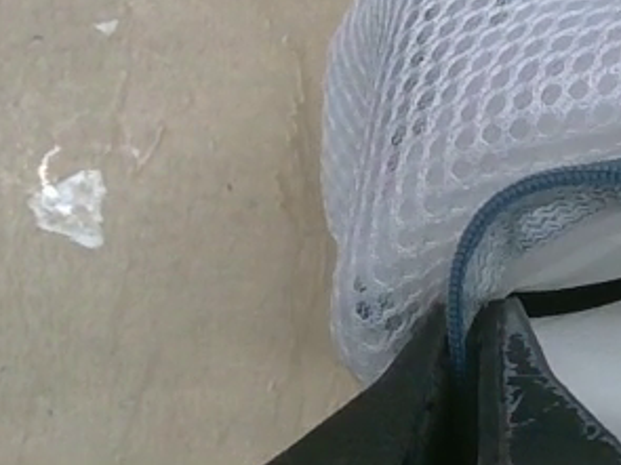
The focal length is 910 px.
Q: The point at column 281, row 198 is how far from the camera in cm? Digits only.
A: 22.2
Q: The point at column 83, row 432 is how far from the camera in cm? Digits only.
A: 22.4
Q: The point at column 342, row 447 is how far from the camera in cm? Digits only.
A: 9.2
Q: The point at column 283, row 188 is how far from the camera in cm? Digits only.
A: 22.2
